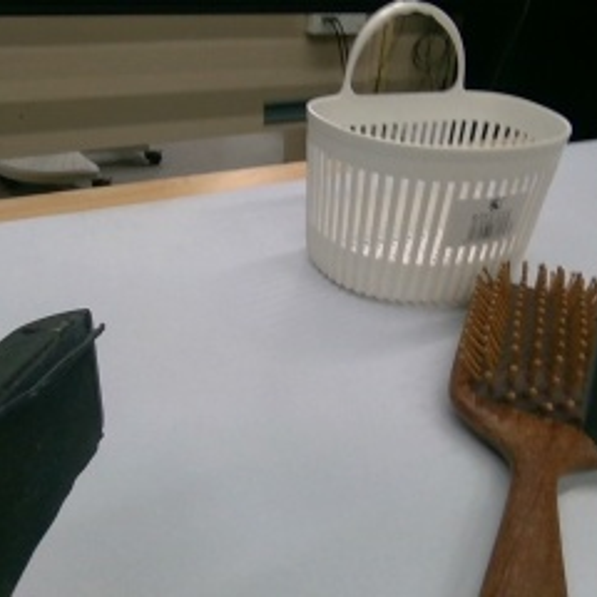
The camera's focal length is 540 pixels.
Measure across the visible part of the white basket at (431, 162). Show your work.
Actual span ≈ 15.7 cm
Opposite edges: (319, 97), (526, 245)
Span in the image = √((526 - 319)² + (245 - 97)²) = 254 px
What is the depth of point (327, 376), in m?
0.275
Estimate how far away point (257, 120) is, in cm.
157.1
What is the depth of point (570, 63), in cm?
120.9
